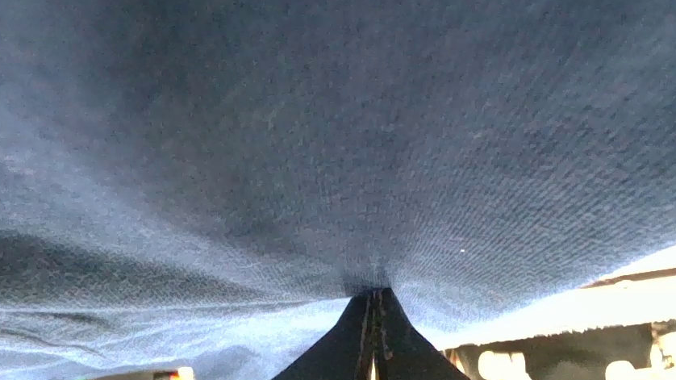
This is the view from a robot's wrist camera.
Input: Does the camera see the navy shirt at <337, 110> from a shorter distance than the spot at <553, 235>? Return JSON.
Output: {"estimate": true}
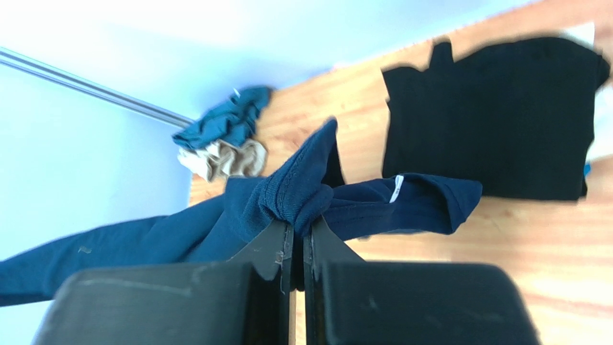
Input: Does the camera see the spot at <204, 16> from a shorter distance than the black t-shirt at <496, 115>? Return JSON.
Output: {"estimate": false}
